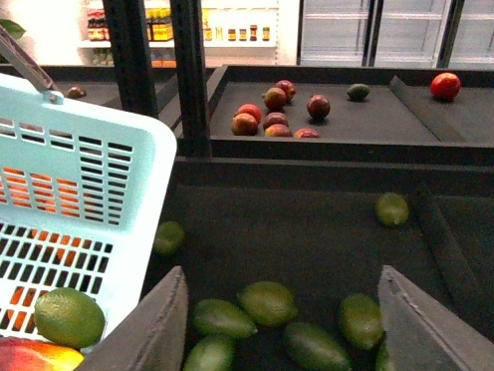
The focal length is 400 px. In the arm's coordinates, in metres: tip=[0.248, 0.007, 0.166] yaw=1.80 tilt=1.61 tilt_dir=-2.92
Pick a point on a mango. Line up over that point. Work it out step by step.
Mango: pixel (18, 368)
Going straight down, the gripper lands: below the image
Offset right in the image ≈ -0.226 m
Offset up in the image ≈ 0.170 m
Image right, in the arm's axes = (cos(yaw), sin(yaw)) = (cos(1.80), sin(1.80)) = (-0.227, 0.974)
Image up, in the arm's axes = (-sin(yaw), cos(yaw)) = (-0.974, -0.227)
Move = offset right × image right + offset up × image up = -0.226 × (-0.227, 0.974) + 0.170 × (-0.974, -0.227) = (-0.114, -0.259) m
New position = tip + move = (0.248, 0.007) + (-0.114, -0.259) = (0.134, -0.252) m
Length of the move = √((-0.114)² + (-0.259)²) = 0.283 m
Lined up before the move (within 0.02 m)? 0.283 ≥ 0.02, so no
